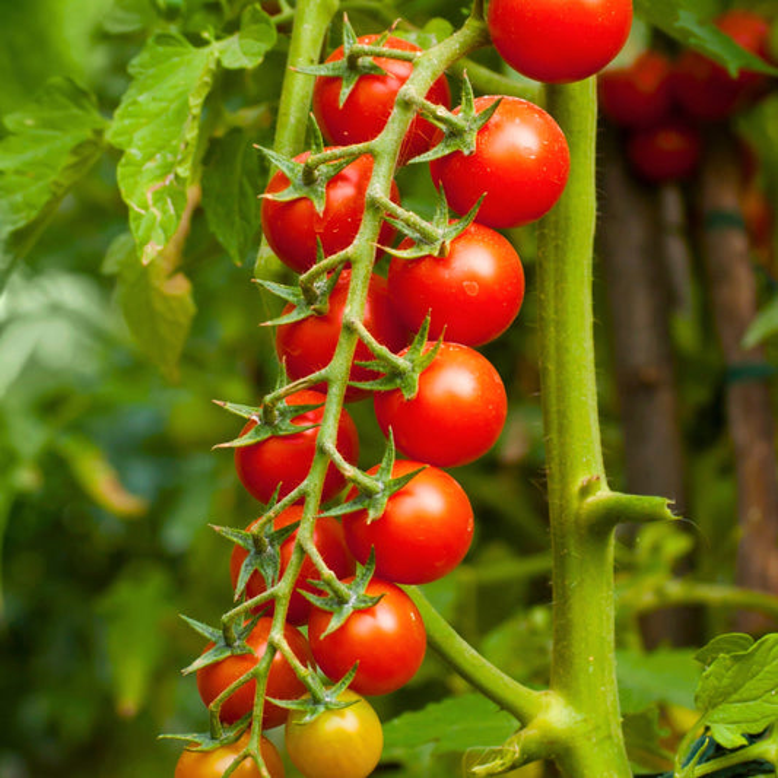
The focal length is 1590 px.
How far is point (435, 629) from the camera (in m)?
0.360
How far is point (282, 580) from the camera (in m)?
0.309
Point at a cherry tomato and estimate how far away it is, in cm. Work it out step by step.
Position in the image: (375, 102)
Edges: (314, 99), (450, 104)
Size in pixels = sqrt((450 - 314)^2 + (104 - 99)^2) = 136 px
Real size ≈ 3.0 cm
Distance from the camera = focal length * real size / size in pixels = 1590 * 3.0 / 136 = 35.1 cm
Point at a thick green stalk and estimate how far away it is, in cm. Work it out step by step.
Position in the image: (580, 459)
Edges: (568, 85), (591, 774)
Size in pixels = sqrt((591 - 568)^2 + (774 - 85)^2) = 689 px
Real size ≈ 16.0 cm
Distance from the camera = focal length * real size / size in pixels = 1590 * 16.0 / 689 = 36.9 cm
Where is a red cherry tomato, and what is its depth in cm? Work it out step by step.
Position in the image: (461, 288)
Edges: (391, 302), (523, 275)
Size in pixels = sqrt((523 - 391)^2 + (302 - 275)^2) = 135 px
Real size ≈ 2.8 cm
Distance from the camera = focal length * real size / size in pixels = 1590 * 2.8 / 135 = 33.0 cm
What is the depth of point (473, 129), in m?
0.330
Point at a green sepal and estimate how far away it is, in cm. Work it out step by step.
Position in the image: (381, 488)
Edges: (336, 515), (425, 466)
Size in pixels = sqrt((425 - 336)^2 + (515 - 466)^2) = 102 px
Real size ≈ 2.0 cm
Distance from the camera = focal length * real size / size in pixels = 1590 * 2.0 / 102 = 31.2 cm
